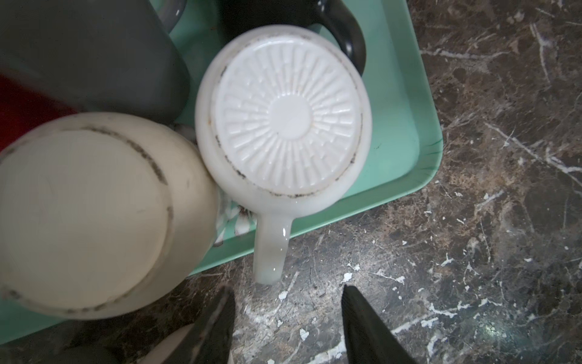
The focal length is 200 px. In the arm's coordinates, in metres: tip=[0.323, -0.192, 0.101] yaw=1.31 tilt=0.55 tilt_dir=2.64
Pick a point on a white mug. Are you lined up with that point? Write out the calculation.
White mug: pixel (286, 116)
Where the gripper would land: (282, 285)
Error right in the picture ≈ 0.000 m
Error up in the picture ≈ 0.081 m
Picture right, in the arm's axes = (cos(yaw), sin(yaw)) = (cos(1.31), sin(1.31)) = (0.258, 0.966)
Picture up, in the arm's axes = (-sin(yaw), cos(yaw)) = (-0.966, 0.258)
Move = error right × picture right + error up × picture up = 0.000 × (0.258, 0.966) + 0.081 × (-0.966, 0.258) = (-0.078, 0.021) m
New position = tip + move = (0.323, -0.192) + (-0.078, 0.021) = (0.245, -0.171) m
Length of the move = √((-0.078)² + 0.021²) = 0.081 m
Lined up (within 0.02 m)? 0.081 ≥ 0.02, so no
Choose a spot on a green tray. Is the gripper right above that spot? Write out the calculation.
Green tray: pixel (406, 176)
Where the gripper would land: (282, 285)
Error right in the picture ≈ 0.134 m
Error up in the picture ≈ 0.064 m
Picture right, in the arm's axes = (cos(yaw), sin(yaw)) = (cos(1.31), sin(1.31)) = (0.258, 0.966)
Picture up, in the arm's axes = (-sin(yaw), cos(yaw)) = (-0.966, 0.258)
Move = error right × picture right + error up × picture up = 0.134 × (0.258, 0.966) + 0.064 × (-0.966, 0.258) = (-0.027, 0.146) m
New position = tip + move = (0.323, -0.192) + (-0.027, 0.146) = (0.296, -0.046) m
Length of the move = √((-0.027)² + 0.146²) = 0.148 m
Lined up (within 0.02 m)? 0.148 ≥ 0.02, so no
